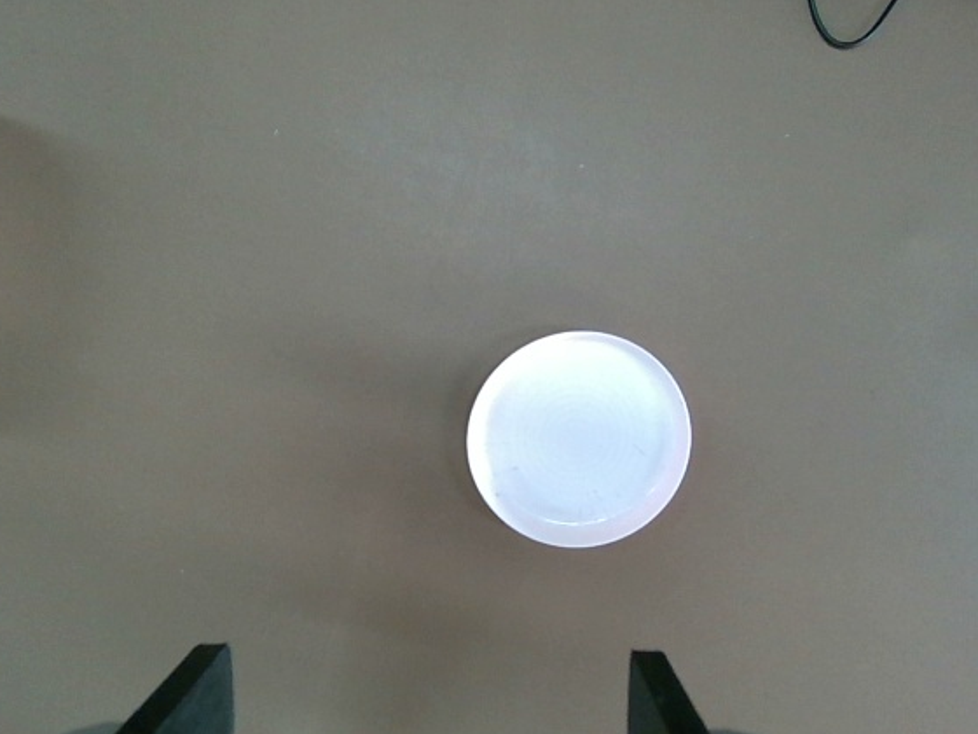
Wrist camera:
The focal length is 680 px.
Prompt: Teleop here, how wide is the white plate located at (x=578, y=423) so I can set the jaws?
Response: 18.8 centimetres.

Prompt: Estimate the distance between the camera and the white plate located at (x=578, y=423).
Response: 57.4 centimetres.

